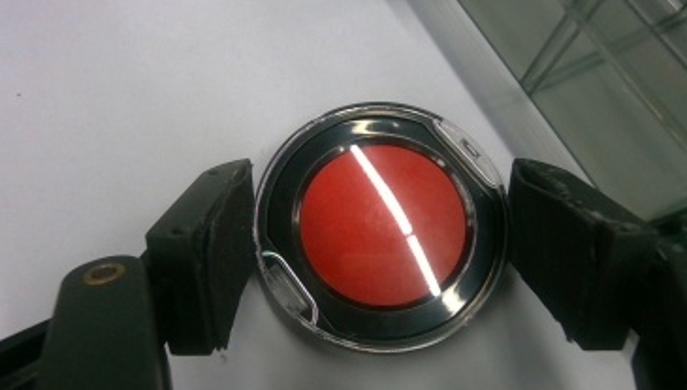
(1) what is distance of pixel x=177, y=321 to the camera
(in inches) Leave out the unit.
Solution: 2.7
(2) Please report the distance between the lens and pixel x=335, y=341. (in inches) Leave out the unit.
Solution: 3.6
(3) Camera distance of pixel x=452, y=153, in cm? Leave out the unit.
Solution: 9.6
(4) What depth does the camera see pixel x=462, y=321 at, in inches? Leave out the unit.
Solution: 3.6
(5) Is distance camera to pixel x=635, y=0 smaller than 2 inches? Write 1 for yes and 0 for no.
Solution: 0
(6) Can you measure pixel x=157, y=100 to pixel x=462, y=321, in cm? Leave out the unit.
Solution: 10.1
